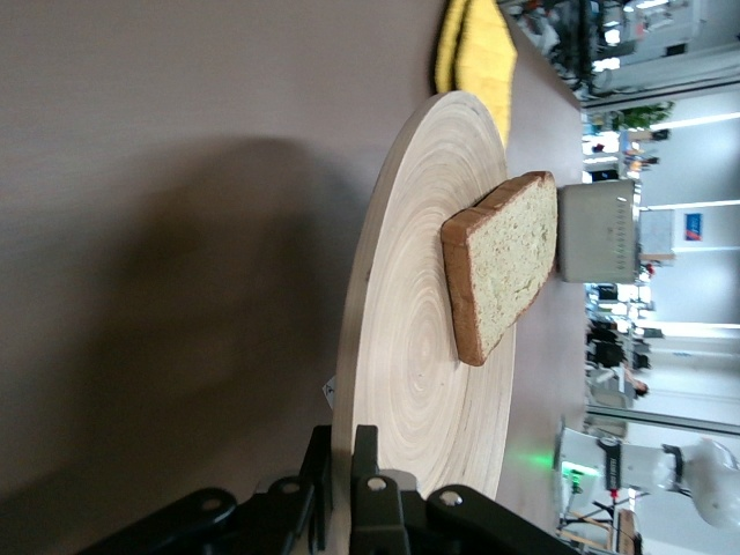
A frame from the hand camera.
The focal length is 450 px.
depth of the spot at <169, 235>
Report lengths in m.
0.206 m
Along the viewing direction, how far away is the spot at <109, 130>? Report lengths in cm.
18.2 cm
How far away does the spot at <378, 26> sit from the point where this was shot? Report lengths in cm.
36.7 cm
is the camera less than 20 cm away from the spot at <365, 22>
no
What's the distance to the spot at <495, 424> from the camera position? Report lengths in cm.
33.1 cm
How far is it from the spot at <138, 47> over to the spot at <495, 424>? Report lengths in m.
0.315 m
